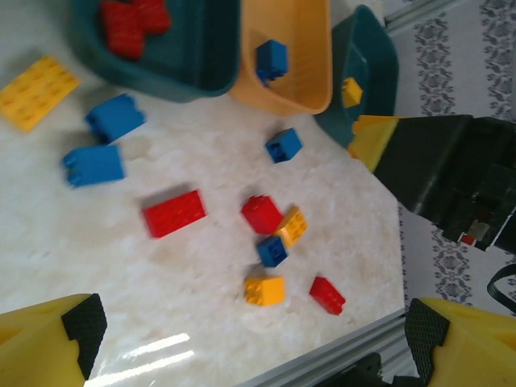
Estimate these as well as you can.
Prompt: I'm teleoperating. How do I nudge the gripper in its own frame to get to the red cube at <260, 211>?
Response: Right 0.007 meters, down 0.116 meters, forward 0.272 meters

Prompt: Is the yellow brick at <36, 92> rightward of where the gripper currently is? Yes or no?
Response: No

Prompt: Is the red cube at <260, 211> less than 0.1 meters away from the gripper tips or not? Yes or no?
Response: No

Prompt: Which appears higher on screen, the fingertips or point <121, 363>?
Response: The fingertips

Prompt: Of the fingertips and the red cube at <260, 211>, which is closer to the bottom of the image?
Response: The fingertips

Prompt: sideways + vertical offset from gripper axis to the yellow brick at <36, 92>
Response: Left 0.178 meters, up 0.036 meters

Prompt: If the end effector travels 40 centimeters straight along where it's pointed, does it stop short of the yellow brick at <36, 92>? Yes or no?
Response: No

